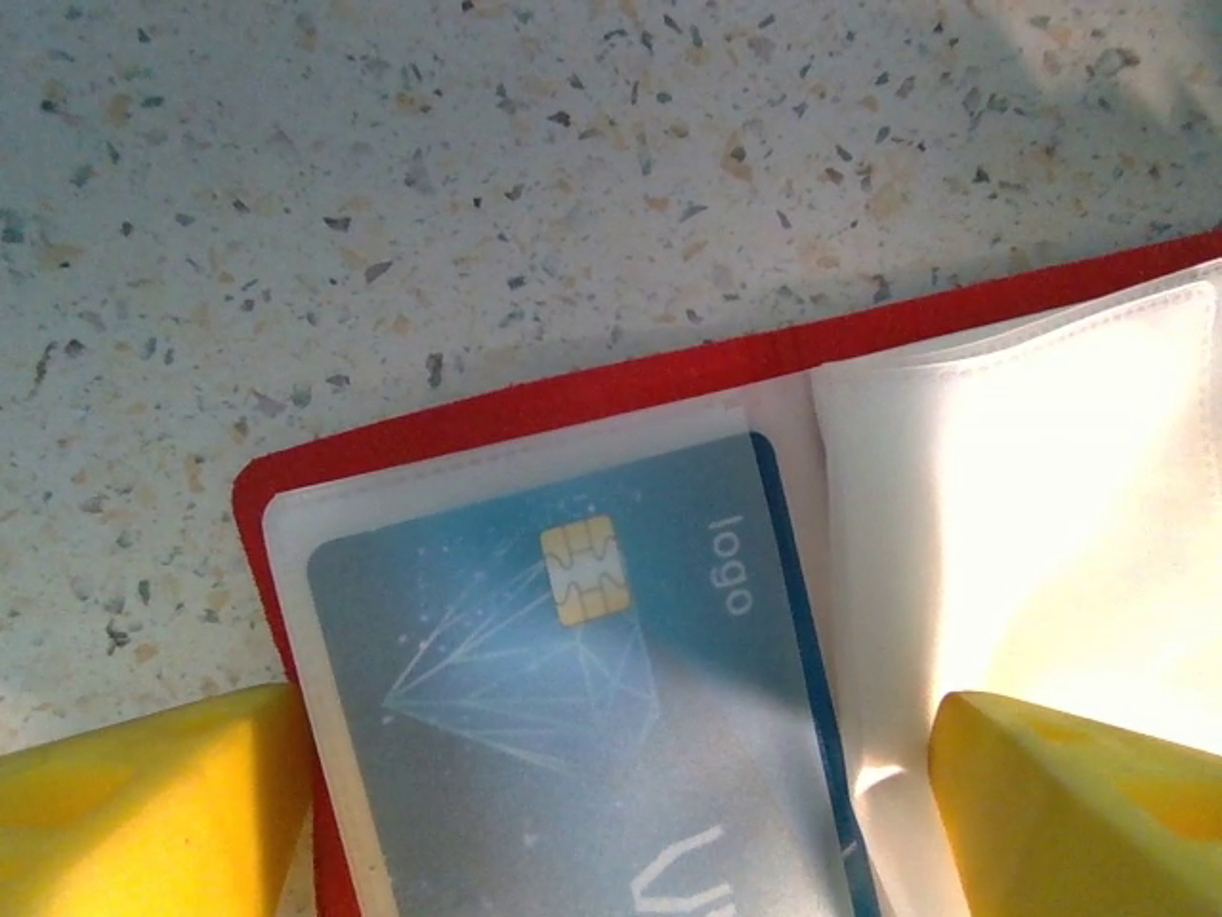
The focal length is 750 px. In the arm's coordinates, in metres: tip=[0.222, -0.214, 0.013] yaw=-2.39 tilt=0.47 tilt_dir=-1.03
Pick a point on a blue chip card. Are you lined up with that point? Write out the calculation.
Blue chip card: pixel (575, 709)
Going straight down, the gripper lands at: (620, 730)
Gap right in the image ≈ -0.007 m
Gap up in the image ≈ 0.005 m
Image right, in the arm's axes = (cos(yaw), sin(yaw)) = (cos(-2.39), sin(-2.39)) = (-0.731, -0.683)
Image up, in the arm's axes = (-sin(yaw), cos(yaw)) = (0.683, -0.731)
Move = gap right × image right + gap up × image up = -0.007 × (-0.731, -0.683) + 0.005 × (0.683, -0.731) = (0.009, 0.001) m
Target = tip + move = (0.222, -0.214) + (0.009, 0.001) = (0.231, -0.213) m
Distance to move = √(0.009² + 0.001²) = 0.009 m
Lined up (within 0.02 m)? 0.009 < 0.02, so yes
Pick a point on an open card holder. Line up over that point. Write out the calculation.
Open card holder: pixel (499, 409)
Going straight down, the gripper lands at: (620, 730)
Gap right in the image ≈ -0.015 m
Gap up in the image ≈ 0.040 m
Image right, in the arm's axes = (cos(yaw), sin(yaw)) = (cos(-2.39), sin(-2.39)) = (-0.731, -0.683)
Image up, in the arm's axes = (-sin(yaw), cos(yaw)) = (0.683, -0.731)
Move = gap right × image right + gap up × image up = -0.015 × (-0.731, -0.683) + 0.040 × (0.683, -0.731) = (0.038, -0.019) m
Target = tip + move = (0.222, -0.214) + (0.038, -0.019) = (0.260, -0.233) m
Distance to move = √(0.038² + (-0.019)²) = 0.042 m
Lined up already (within 0.02 m)? 0.042 ≥ 0.02, so no
